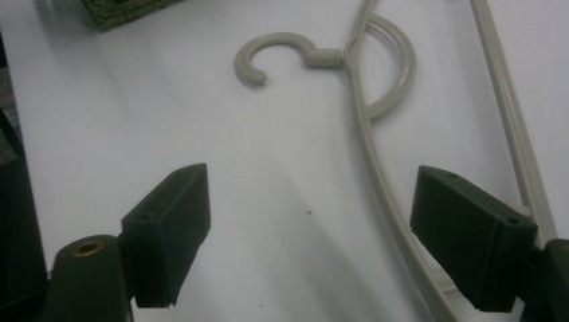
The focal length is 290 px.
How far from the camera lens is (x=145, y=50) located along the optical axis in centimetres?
24.9

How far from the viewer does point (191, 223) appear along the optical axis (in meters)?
0.083

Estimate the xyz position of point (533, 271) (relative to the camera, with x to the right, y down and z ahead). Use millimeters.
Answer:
(55, 25, 64)

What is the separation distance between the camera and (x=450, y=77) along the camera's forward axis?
0.215 meters

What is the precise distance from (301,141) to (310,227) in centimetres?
5.8

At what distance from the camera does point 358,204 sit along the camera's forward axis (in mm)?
166

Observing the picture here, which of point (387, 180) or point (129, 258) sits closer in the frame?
point (129, 258)

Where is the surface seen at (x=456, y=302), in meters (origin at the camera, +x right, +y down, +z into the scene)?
(0.081, 0.067, 0.136)

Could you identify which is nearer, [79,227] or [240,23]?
[79,227]

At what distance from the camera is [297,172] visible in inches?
7.04

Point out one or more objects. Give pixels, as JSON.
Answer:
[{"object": "basket", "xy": [122, 10]}]

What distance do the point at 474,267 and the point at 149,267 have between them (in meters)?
0.079

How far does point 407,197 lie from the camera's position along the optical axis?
167 mm

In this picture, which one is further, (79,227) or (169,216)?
(79,227)

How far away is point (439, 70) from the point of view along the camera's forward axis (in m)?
0.220

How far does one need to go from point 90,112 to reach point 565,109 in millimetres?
333

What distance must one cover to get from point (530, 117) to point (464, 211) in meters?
0.170

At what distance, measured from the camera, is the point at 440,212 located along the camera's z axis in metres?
0.084
